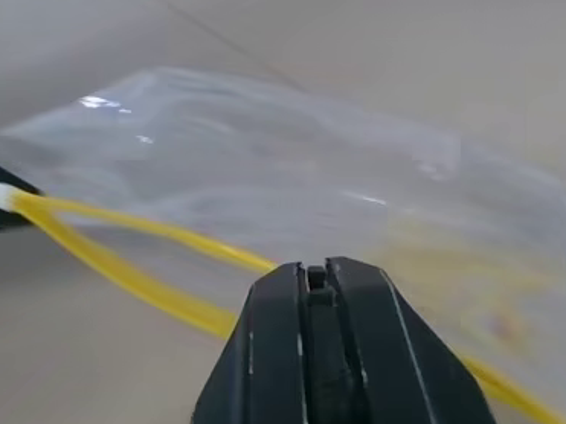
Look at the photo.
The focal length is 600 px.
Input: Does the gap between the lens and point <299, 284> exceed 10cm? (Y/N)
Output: N
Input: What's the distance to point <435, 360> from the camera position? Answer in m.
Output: I'd estimate 0.067m.
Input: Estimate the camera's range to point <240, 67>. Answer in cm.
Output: The depth is 28.6cm.
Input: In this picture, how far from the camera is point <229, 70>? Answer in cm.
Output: I'd say 28.3cm.
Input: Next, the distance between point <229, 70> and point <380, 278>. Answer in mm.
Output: approx 220mm
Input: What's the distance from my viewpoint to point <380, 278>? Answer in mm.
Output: About 79mm from the camera.
